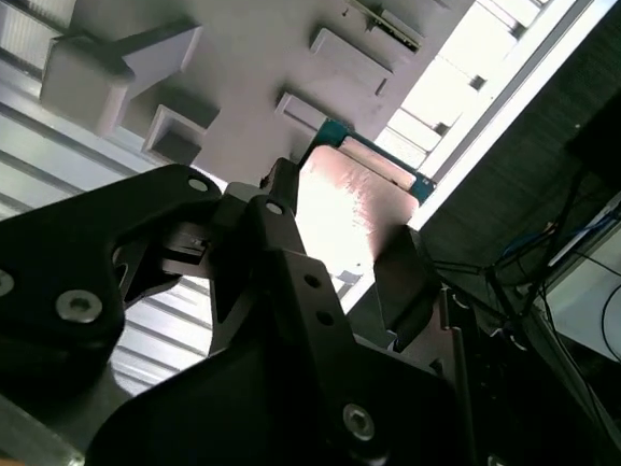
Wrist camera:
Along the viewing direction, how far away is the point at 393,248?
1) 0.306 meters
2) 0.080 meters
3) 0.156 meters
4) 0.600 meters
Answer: 3
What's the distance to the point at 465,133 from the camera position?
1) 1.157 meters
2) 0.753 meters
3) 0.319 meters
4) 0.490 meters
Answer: 3
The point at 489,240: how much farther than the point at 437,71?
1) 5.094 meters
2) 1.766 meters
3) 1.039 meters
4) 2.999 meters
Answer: 3
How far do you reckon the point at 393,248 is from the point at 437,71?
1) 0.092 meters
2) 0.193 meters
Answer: 2
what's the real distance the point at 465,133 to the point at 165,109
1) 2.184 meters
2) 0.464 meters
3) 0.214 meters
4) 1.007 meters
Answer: 3
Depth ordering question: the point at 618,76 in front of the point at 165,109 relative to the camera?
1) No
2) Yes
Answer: 1
